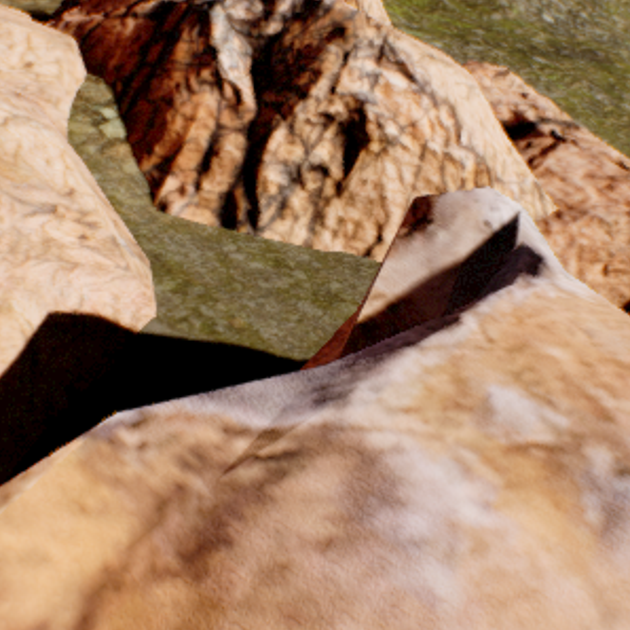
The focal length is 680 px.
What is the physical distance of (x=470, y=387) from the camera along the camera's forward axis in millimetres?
5202

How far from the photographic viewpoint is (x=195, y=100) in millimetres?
19511

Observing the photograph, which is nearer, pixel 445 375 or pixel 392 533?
pixel 392 533

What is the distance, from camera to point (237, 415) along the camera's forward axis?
14.7ft

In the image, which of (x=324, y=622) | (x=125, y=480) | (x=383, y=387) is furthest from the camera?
(x=383, y=387)

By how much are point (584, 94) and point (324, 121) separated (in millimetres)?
25419

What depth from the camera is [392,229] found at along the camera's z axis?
1962 centimetres

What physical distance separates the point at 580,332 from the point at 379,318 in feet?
7.52

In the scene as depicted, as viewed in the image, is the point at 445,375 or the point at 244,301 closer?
the point at 445,375

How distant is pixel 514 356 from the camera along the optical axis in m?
5.71

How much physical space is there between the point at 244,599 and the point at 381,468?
1208 millimetres

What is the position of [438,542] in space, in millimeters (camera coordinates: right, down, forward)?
(698, 1248, 3854)

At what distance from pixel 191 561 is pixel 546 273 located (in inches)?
220

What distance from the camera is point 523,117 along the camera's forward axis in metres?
26.4

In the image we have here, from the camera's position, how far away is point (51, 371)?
12174mm

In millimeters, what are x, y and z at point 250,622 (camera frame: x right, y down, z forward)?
(-297, 1446, 3363)

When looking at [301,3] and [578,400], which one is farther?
[301,3]

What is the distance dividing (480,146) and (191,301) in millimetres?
10264

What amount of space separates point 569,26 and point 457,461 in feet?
190

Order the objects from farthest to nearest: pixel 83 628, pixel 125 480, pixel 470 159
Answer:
pixel 470 159 > pixel 125 480 > pixel 83 628

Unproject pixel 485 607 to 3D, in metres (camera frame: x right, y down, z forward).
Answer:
(0.89, 1.49, 3.59)

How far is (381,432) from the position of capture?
458 cm

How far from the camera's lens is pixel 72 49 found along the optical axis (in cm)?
2105
